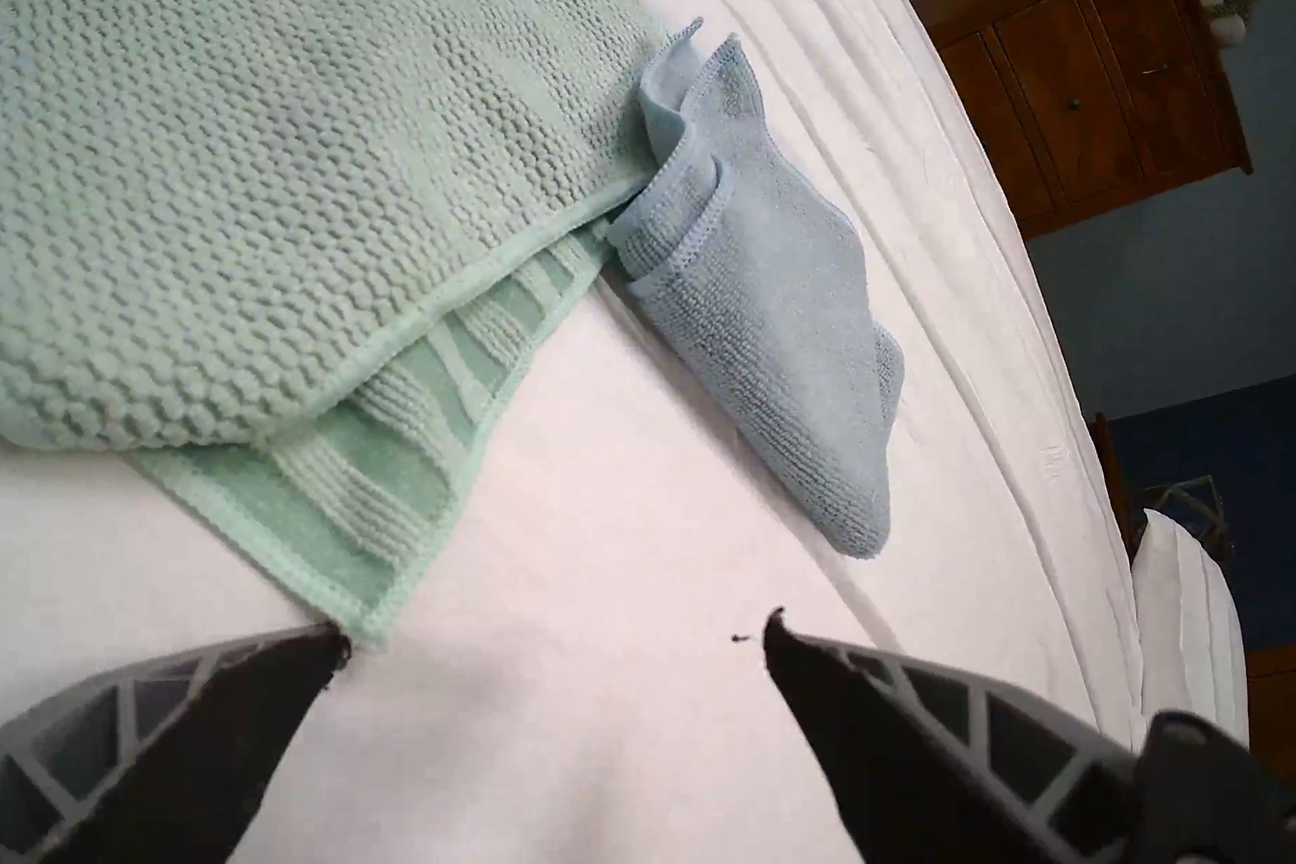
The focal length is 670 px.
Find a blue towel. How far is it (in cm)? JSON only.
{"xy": [746, 269], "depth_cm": 18.7}
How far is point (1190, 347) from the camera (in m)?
1.898
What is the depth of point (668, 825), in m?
0.153
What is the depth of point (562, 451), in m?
0.162
